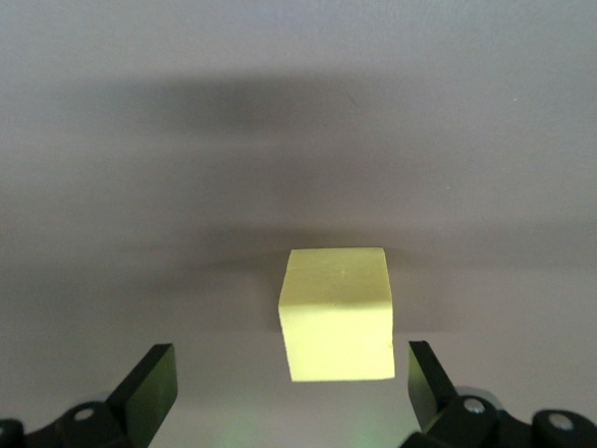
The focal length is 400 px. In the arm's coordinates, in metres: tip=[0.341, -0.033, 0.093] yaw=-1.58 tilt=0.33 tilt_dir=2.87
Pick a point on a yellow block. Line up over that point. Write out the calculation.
Yellow block: at (334, 299)
Where the gripper would land: (313, 230)
Error right in the image ≈ 0.015 m
Error up in the image ≈ -0.016 m
Image right, in the arm's axes = (cos(yaw), sin(yaw)) = (cos(-1.58), sin(-1.58)) = (-0.009, -1.000)
Image up, in the arm's axes = (-sin(yaw), cos(yaw)) = (1.000, -0.009)
Move = error right × image right + error up × image up = 0.015 × (-0.009, -1.000) + (-0.016) × (1.000, -0.009) = (-0.016, -0.015) m
Goal = tip + move = (0.341, -0.033) + (-0.016, -0.015) = (0.325, -0.048) m
Distance to move = √((-0.016)² + (-0.015)²) = 0.022 m
Lined up before the move (within 0.02 m)? 0.022 ≥ 0.02, so no
